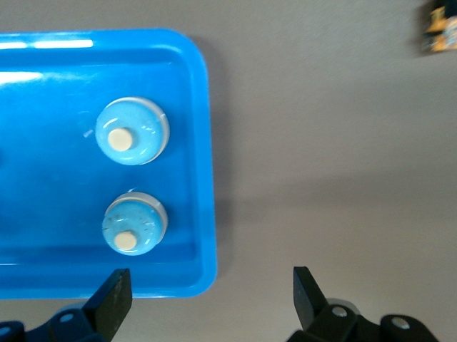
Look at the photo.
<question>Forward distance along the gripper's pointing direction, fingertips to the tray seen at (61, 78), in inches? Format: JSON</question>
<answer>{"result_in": 4.2}</answer>
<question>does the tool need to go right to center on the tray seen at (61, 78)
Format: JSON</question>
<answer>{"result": false}</answer>
